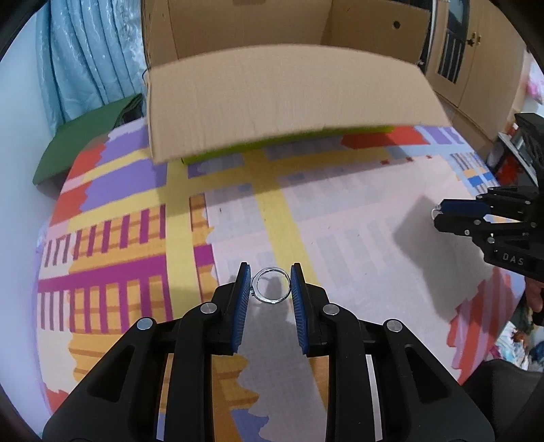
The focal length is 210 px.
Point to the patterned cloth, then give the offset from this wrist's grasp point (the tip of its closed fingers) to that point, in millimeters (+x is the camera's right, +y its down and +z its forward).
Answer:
(357, 217), offset (82, -38, 52)

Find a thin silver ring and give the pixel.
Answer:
(271,285)

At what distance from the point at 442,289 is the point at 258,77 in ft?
0.791

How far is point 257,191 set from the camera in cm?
19.9

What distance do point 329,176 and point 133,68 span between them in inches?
33.43

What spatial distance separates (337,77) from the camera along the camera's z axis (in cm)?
13.6

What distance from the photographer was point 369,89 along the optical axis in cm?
13.9

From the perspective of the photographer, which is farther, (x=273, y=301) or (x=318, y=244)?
(x=318, y=244)

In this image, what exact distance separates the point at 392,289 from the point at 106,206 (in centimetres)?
30.5

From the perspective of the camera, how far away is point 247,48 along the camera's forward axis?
12.8 centimetres

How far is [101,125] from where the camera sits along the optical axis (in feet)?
1.583

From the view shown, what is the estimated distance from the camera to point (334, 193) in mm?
197

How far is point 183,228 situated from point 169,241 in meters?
0.017

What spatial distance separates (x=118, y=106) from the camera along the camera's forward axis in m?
0.535

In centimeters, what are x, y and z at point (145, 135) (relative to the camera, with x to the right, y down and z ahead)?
(-18.9, -13.2, 26.2)

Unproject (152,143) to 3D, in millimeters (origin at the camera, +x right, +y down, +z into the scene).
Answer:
(-75, -51, 115)

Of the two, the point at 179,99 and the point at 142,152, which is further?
the point at 142,152

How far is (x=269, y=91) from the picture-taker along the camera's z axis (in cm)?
12.7

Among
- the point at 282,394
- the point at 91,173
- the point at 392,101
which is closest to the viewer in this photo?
the point at 282,394
